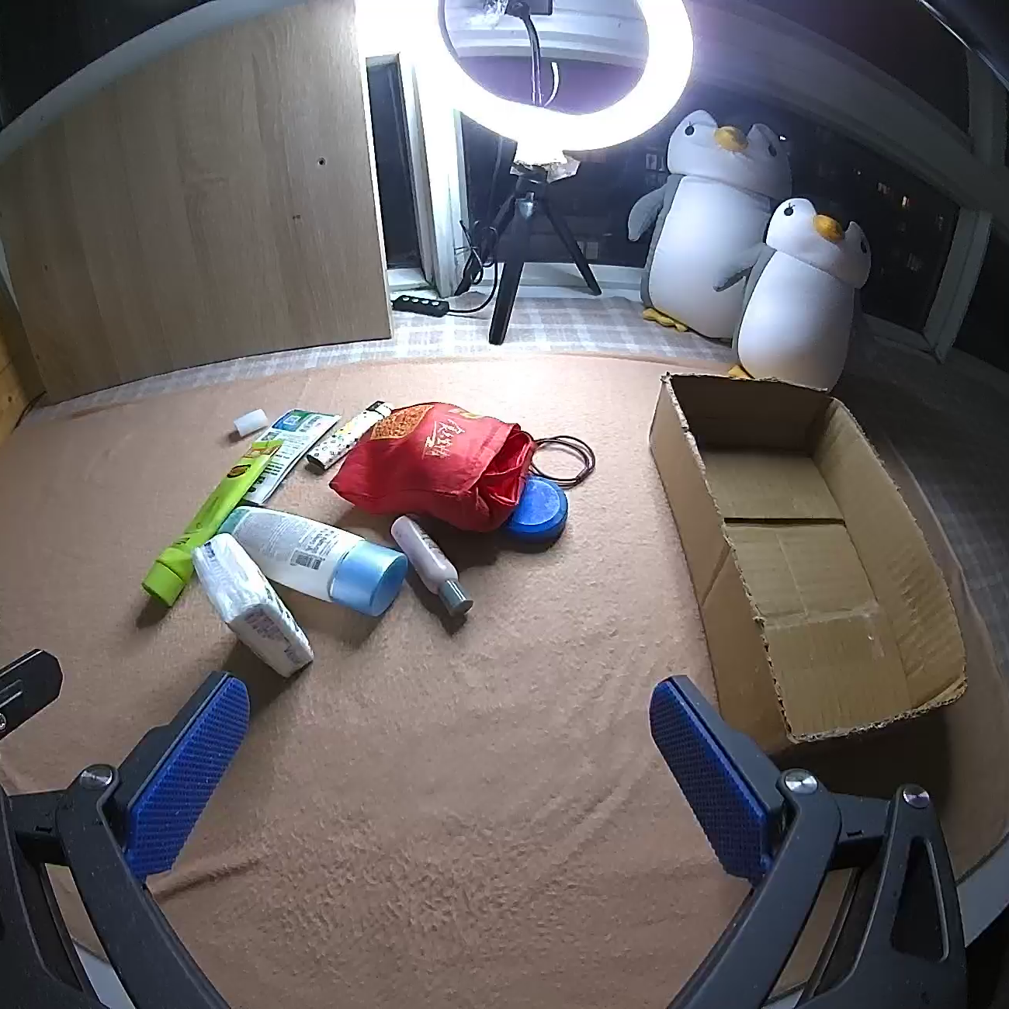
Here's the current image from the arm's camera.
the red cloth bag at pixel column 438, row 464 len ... 12.1 centimeters
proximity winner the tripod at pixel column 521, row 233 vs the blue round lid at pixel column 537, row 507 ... the blue round lid
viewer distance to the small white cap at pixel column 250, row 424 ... 39.7 centimeters
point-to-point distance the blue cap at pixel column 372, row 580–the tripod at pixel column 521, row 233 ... 37.8 centimeters
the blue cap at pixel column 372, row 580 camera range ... 26.1 centimeters
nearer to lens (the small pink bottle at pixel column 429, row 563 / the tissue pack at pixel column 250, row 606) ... the tissue pack
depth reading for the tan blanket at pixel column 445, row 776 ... 22.0 centimeters
